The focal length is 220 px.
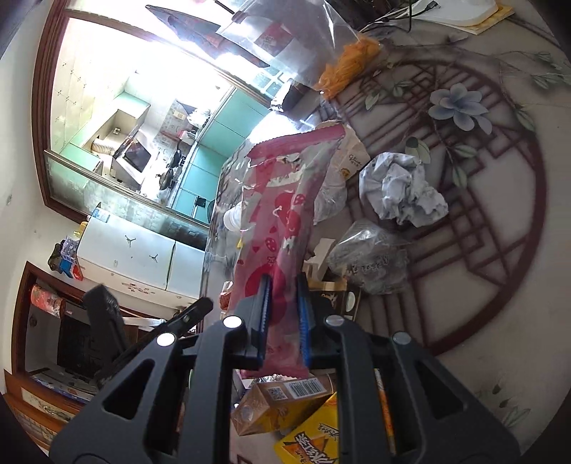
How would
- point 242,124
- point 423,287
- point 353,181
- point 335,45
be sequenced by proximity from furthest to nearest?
point 242,124 → point 335,45 → point 353,181 → point 423,287

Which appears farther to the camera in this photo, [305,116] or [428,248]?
[305,116]

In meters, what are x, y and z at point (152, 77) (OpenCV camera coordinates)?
(-1.903, -2.112, 2.224)

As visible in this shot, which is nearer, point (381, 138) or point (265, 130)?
point (381, 138)

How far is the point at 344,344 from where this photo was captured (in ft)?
0.208

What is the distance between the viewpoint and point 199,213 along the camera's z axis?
2.213 metres

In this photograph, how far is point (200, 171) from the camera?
2482mm

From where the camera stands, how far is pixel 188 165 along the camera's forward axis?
7.821ft

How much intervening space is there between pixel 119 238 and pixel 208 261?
1.498 metres

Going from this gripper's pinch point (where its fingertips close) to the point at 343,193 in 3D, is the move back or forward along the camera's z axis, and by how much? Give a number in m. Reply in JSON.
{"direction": "forward", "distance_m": 0.072}

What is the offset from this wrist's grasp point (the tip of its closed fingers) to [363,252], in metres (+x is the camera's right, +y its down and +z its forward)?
(0.063, -0.013, 0.039)

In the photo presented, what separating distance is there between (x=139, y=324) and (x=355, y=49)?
3.557 feet

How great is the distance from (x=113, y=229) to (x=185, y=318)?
1814 millimetres

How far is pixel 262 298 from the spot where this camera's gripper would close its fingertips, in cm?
3.4

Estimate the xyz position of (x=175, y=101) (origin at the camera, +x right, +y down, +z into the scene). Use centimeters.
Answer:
(-161.2, -181.1, 260.4)

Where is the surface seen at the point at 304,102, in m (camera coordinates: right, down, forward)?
(0.046, -0.273, 0.442)

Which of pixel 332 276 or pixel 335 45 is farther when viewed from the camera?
pixel 335 45

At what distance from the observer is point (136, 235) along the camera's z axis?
5.162 feet

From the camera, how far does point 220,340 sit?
65mm

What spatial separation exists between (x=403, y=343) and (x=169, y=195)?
2.706m

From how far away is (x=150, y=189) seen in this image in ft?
7.728

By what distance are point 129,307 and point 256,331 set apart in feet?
7.727

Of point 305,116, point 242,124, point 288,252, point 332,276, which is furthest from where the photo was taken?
point 242,124

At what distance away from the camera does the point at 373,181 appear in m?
0.170

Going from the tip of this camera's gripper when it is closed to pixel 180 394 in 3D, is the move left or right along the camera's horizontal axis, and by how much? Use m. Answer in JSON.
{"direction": "left", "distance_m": 0.038}

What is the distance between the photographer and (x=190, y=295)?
1.706 metres

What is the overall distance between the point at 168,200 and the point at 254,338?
2506 millimetres
